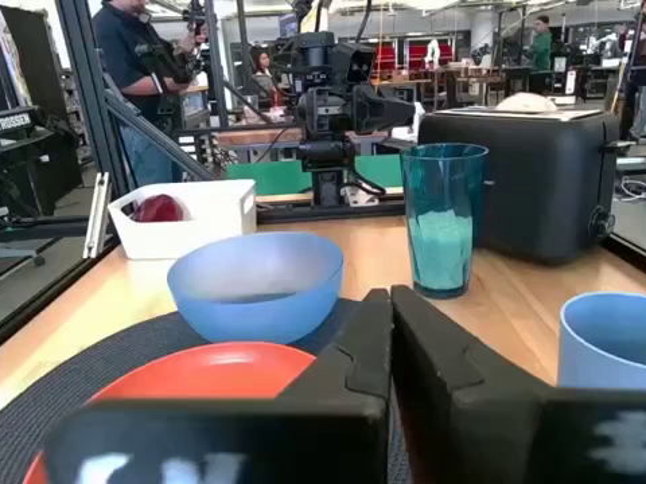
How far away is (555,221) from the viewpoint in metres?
0.494

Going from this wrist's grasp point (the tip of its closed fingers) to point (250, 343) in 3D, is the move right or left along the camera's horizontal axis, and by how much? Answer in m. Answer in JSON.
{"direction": "left", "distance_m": 0.073}

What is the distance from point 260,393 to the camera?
13.36 inches

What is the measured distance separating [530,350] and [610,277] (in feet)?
0.629

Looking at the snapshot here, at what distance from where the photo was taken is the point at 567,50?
443.7cm

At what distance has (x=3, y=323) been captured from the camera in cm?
49.1

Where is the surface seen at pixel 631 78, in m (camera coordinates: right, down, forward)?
(2.555, -1.352, 3.481)

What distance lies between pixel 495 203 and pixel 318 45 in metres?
0.324

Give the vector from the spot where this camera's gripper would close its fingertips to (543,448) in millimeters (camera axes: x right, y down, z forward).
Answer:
(5, 0, -72)

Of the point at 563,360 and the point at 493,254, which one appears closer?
the point at 563,360

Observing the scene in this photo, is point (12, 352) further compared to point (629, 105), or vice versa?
point (629, 105)

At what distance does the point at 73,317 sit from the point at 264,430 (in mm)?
549

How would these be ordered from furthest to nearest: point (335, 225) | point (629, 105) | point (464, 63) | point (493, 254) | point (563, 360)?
point (464, 63), point (629, 105), point (335, 225), point (493, 254), point (563, 360)

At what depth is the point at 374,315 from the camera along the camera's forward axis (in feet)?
0.284

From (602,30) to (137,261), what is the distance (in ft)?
17.025

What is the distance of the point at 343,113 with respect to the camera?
1.884 feet

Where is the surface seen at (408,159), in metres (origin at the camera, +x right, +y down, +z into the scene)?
(0.086, -0.083, 0.436)

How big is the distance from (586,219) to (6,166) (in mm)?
903

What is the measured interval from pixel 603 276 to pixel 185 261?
469mm

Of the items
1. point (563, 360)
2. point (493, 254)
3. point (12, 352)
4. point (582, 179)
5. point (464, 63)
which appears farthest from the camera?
point (464, 63)

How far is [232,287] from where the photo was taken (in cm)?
48.8

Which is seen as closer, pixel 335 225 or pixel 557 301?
pixel 557 301

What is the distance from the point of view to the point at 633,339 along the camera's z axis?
25.9 centimetres

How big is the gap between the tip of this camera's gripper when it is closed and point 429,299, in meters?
0.386

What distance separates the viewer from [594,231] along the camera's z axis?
511 mm

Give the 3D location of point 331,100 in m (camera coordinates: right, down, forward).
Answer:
(0.012, -0.186, 0.569)

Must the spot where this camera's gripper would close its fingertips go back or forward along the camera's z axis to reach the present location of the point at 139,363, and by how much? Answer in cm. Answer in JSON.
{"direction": "forward", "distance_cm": 29.7}
